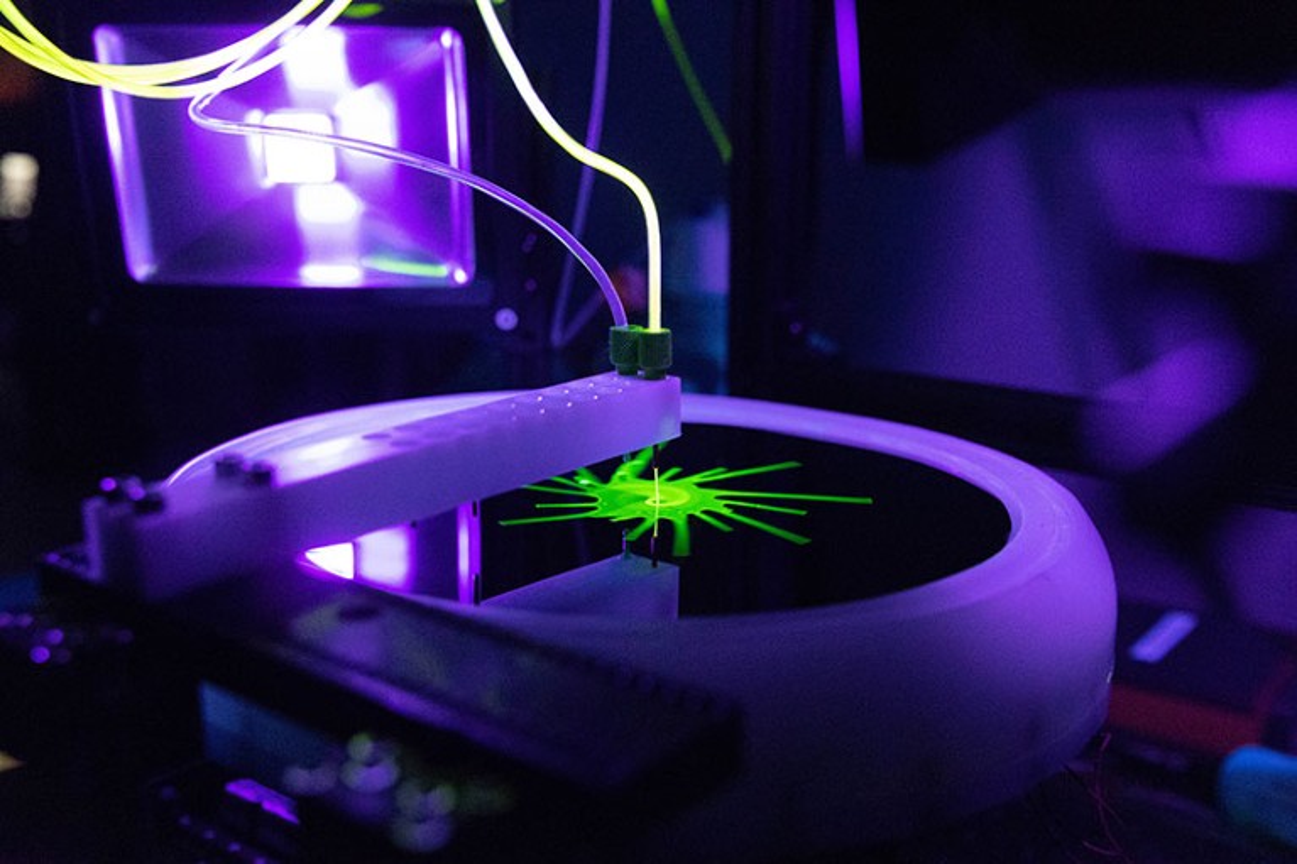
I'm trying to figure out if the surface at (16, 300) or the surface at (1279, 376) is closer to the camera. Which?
The surface at (1279, 376).
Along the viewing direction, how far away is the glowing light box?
It's 0.922 m away.
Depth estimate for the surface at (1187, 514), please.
0.815 m, roughly.
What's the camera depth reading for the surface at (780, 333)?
That's 0.949 m.
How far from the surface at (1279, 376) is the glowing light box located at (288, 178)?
The distance is about 0.508 m.
